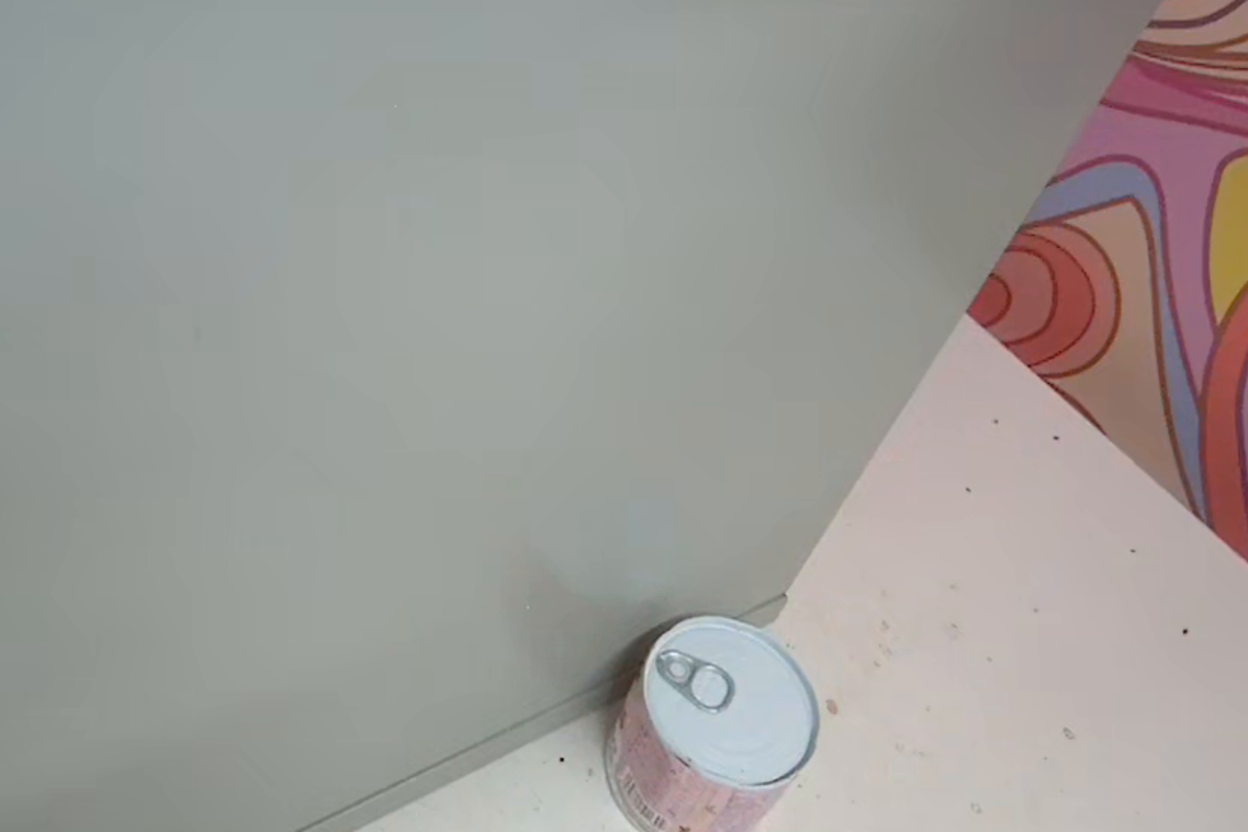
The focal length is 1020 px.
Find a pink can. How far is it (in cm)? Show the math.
Location: (720, 737)
Edges: (640, 830), (773, 637)
Span in the image = √((773 − 640)² + (830 − 637)²) = 234 px
Real span ≈ 9.5 cm
Depth = focal length × real span ÷ span in the image = 1020 × 9.5 ÷ 234 = 41.4 cm
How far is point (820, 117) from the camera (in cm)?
24.0
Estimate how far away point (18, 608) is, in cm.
21.8
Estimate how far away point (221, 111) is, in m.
0.16
